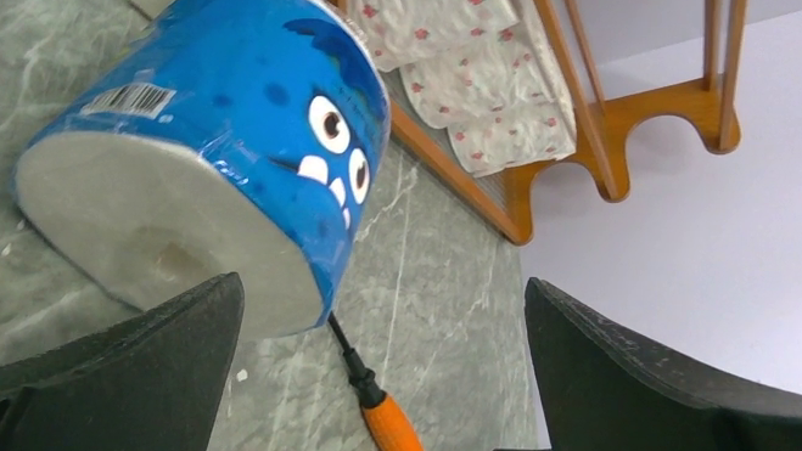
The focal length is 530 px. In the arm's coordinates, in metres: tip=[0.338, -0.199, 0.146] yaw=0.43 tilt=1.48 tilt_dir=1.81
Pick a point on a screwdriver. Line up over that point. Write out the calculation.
Screwdriver: pixel (391, 429)
Spot straight below the gripper: (84, 337)
Offset right in the image ≈ 0.214 m
Offset up in the image ≈ -0.013 m
Image right, in the arm's axes = (cos(yaw), sin(yaw)) = (cos(0.43), sin(0.43)) = (0.909, 0.417)
Image up, in the arm's axes = (-sin(yaw), cos(yaw)) = (-0.417, 0.909)
Move = offset right × image right + offset up × image up = 0.214 × (0.909, 0.417) + (-0.013) × (-0.417, 0.909) = (0.200, 0.077) m
Goal = tip + move = (0.338, -0.199) + (0.200, 0.077) = (0.538, -0.122) m
Length of the move = √(0.200² + 0.077²) = 0.214 m
Lined up already (within 0.02 m)? 0.214 ≥ 0.02, so no
